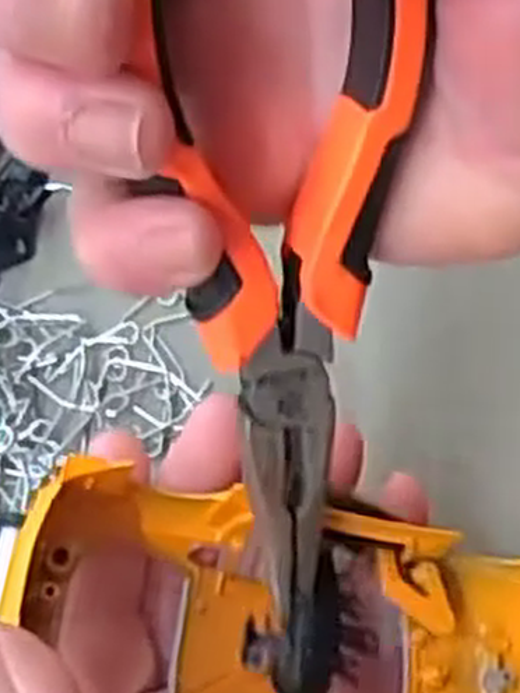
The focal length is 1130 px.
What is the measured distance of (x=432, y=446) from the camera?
29.3 cm

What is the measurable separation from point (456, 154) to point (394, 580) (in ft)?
0.346

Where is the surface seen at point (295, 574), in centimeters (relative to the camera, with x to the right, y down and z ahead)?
(0.8, 4.6, 23.5)

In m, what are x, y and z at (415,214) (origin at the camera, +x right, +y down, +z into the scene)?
(0.029, -0.024, 0.206)

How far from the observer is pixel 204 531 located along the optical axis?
0.254 meters

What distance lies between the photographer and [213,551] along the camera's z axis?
0.843 feet

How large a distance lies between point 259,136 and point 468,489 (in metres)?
0.122

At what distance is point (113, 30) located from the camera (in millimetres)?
156

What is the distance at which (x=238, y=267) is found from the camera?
193 mm

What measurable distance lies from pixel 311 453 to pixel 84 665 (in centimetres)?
6.6

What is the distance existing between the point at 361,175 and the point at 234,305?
31 mm

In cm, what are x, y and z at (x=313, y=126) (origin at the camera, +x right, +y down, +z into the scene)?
(1.0, -4.0, 20.1)

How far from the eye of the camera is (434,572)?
0.853 ft

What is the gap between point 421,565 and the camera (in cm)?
26.1

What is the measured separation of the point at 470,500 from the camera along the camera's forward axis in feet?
0.931

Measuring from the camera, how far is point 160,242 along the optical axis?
179 mm

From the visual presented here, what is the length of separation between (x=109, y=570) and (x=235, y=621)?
3.1 centimetres
